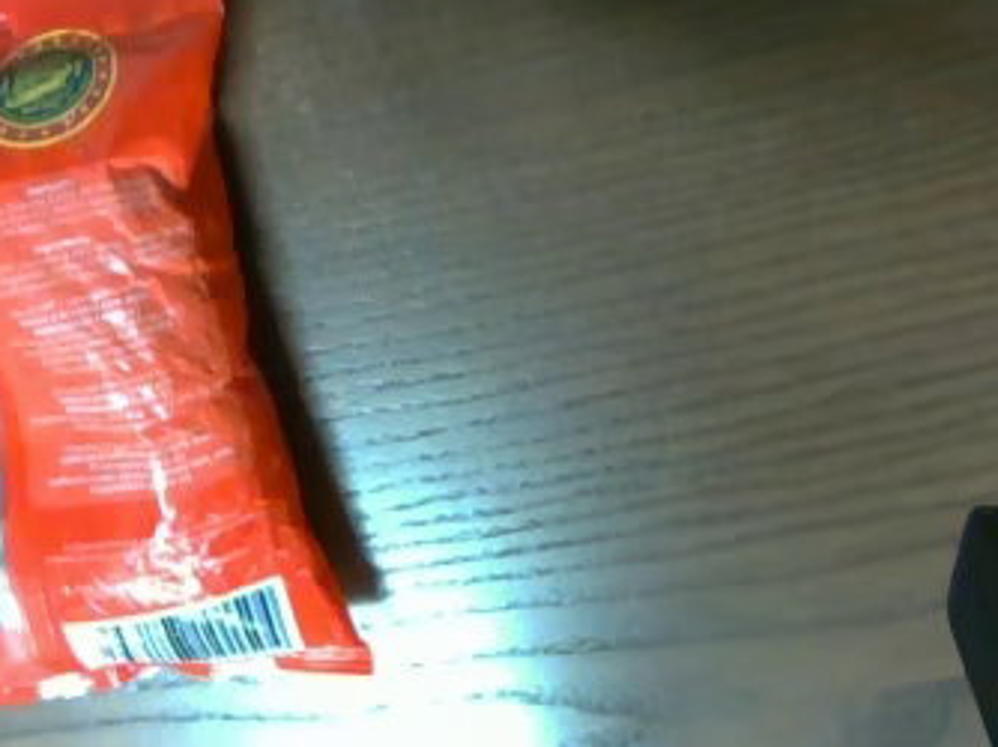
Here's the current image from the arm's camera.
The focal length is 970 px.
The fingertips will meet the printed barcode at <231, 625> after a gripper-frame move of 1.6 inches left, 3.0 inches down and 2.9 inches forward.
